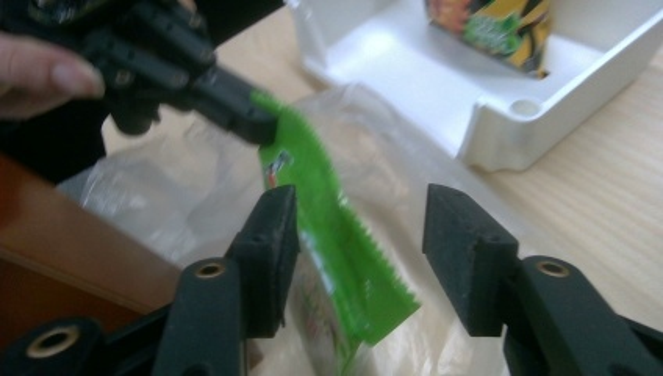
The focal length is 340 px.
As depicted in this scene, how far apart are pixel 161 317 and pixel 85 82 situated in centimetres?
12.4

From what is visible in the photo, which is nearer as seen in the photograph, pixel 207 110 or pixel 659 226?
pixel 207 110

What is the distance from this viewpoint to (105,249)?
14.8 cm

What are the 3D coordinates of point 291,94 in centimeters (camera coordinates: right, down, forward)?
(-4.6, -10.8, 39.3)

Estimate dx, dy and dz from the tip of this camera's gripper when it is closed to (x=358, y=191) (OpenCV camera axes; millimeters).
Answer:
(13, -4, 159)

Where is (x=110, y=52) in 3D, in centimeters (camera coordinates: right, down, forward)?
(-9.8, -6.0, 15.0)

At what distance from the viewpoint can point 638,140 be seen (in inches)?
9.73

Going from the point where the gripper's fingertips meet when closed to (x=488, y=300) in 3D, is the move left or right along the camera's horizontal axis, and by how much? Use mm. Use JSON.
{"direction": "right", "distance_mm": 26}

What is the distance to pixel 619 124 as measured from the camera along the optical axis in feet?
0.846

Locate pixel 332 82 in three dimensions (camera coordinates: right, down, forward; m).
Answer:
(0.001, -0.108, 0.347)

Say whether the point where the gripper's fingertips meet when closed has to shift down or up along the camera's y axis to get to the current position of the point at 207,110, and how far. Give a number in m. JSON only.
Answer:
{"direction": "up", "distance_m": 0.044}

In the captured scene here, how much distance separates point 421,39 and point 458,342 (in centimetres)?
31.2

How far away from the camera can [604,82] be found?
0.225 meters

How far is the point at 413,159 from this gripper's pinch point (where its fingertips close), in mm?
70

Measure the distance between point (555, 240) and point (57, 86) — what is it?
0.945ft

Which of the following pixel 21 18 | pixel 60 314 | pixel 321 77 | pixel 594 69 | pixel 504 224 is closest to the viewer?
pixel 60 314

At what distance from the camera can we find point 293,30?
472mm

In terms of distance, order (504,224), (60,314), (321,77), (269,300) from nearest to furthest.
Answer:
(269,300), (60,314), (504,224), (321,77)

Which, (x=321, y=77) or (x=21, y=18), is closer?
(x=21, y=18)

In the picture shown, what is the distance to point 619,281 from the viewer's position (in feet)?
0.665

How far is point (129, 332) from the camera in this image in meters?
0.061

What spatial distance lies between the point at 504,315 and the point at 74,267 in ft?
0.453

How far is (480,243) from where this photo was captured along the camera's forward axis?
2.79 inches

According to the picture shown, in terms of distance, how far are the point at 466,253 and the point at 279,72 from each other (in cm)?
39.4

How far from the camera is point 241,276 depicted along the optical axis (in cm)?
6.8

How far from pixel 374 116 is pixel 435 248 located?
10.8 cm

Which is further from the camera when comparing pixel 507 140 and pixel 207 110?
pixel 507 140
